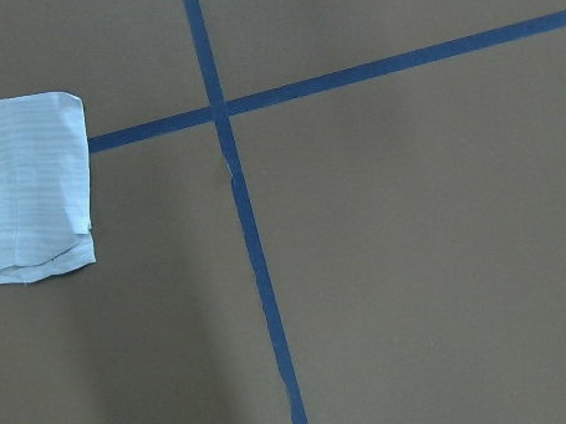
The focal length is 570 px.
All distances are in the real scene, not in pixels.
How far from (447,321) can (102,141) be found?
255 millimetres

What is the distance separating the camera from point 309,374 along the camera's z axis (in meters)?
0.375

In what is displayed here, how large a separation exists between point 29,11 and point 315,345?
28.9cm

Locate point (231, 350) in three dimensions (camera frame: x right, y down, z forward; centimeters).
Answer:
(-3.3, 9.1, 37.7)

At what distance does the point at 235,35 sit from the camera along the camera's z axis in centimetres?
37.8

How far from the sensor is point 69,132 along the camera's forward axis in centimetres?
37.9

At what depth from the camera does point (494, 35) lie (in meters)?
0.373

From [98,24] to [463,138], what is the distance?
9.82 inches

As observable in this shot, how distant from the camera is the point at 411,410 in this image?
0.372m

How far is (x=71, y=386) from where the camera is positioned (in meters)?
0.380

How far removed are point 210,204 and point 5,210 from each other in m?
0.135

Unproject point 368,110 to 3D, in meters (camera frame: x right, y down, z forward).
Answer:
(0.056, -0.066, 0.375)

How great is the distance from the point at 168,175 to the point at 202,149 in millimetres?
28

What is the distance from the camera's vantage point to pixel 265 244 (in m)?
0.377

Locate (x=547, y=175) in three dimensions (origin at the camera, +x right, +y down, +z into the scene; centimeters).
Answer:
(17.2, -2.3, 37.1)

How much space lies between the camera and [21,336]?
1.253ft

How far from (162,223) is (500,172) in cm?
22.3

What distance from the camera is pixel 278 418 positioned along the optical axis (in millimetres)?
375
